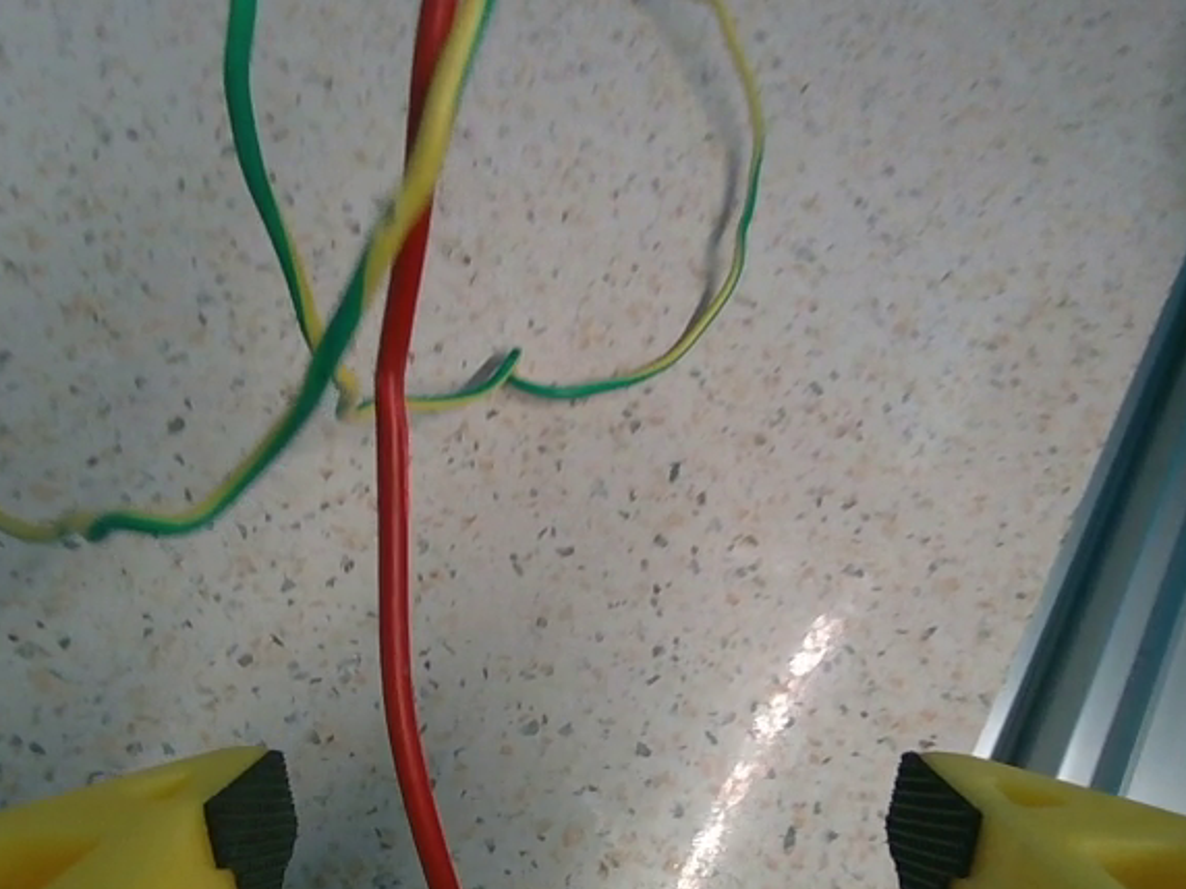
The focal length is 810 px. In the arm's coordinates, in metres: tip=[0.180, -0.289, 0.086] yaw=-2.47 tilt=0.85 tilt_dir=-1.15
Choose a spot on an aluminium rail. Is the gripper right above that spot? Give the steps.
Aluminium rail: at (1160, 601)
Where the gripper would land: (490, 787)
Error right in the image ≈ 0.181 m
Error up in the image ≈ 0.048 m
Image right, in the arm's axes = (cos(yaw), sin(yaw)) = (cos(-2.47), sin(-2.47)) = (-0.783, -0.622)
Image up, in the arm's axes = (-sin(yaw), cos(yaw)) = (0.622, -0.783)
Move = error right × image right + error up × image up = 0.181 × (-0.783, -0.622) + 0.048 × (0.622, -0.783) = (-0.112, -0.150) m
New position = tip + move = (0.180, -0.289) + (-0.112, -0.150) = (0.068, -0.439) m
Length of the move = √((-0.112)² + (-0.150)²) = 0.187 m
Lined up (within 0.02 m)? 0.187 ≥ 0.02, so no
